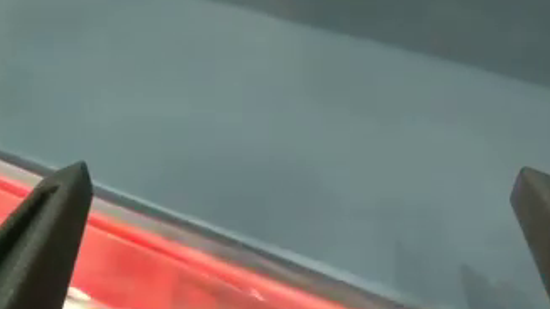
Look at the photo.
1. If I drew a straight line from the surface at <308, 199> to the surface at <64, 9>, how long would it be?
Around 14.7 centimeters.
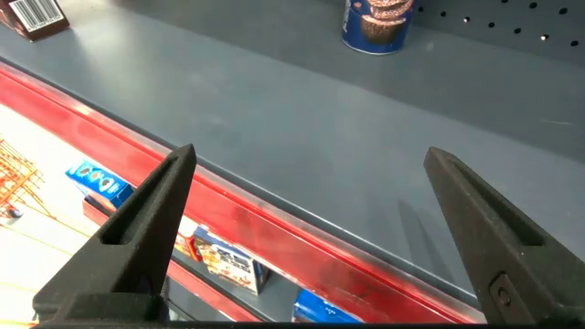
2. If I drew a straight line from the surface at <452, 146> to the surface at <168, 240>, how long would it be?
Around 19.3 centimeters.
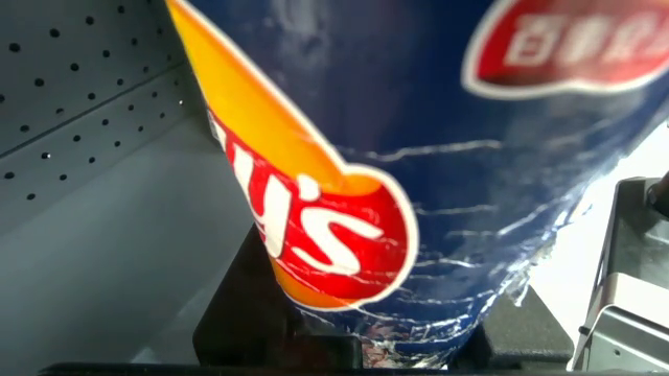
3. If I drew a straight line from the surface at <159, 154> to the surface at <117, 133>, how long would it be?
Around 4.1 centimeters.
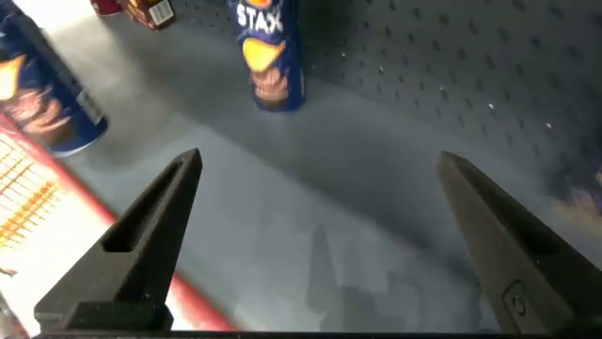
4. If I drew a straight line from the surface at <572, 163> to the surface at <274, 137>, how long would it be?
Around 29.3 centimeters.
